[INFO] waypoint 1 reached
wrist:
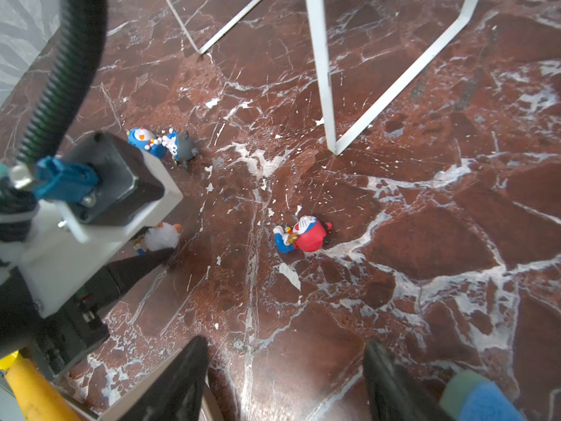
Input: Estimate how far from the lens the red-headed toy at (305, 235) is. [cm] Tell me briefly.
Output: Maybe 19.1cm.
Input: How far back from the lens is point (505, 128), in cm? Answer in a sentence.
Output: Its depth is about 20.5cm.
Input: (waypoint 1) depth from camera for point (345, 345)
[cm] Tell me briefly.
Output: Around 18.0cm.
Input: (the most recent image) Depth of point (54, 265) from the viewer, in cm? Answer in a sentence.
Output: The depth is 13.2cm.
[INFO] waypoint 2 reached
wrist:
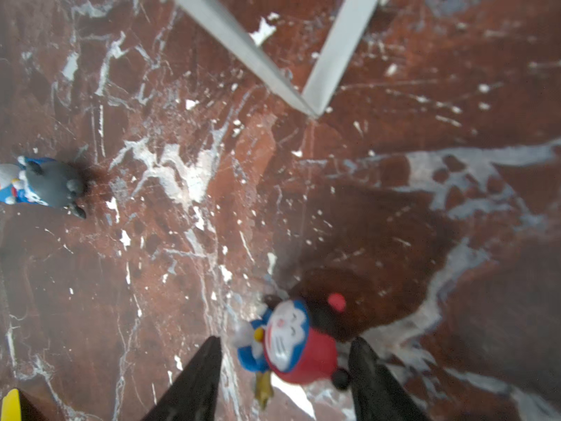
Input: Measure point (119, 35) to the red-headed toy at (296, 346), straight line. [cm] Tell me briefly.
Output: Straight line: 19.2cm.
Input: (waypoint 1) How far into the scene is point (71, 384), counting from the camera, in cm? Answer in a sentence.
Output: I'd say 23.1cm.
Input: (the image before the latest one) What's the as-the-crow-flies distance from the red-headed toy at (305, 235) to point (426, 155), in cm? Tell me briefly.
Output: About 13.2cm apart.
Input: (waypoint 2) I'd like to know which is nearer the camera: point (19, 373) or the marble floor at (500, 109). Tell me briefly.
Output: The marble floor at (500, 109), I think.
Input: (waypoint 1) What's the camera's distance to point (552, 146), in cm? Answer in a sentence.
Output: Its depth is about 18.9cm.
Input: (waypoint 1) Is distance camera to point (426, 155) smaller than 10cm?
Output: Nope.
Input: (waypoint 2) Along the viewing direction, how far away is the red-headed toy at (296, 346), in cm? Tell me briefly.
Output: Somewhere near 8.2cm.
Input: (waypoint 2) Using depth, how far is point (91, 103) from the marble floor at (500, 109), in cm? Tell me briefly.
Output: 22.3cm
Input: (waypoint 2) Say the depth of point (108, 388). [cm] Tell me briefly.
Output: Estimated at 17.8cm.
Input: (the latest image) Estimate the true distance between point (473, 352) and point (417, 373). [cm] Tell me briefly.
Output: Estimated: 2.1cm.
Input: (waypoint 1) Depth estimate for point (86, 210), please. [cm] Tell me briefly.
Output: Around 10.7cm.
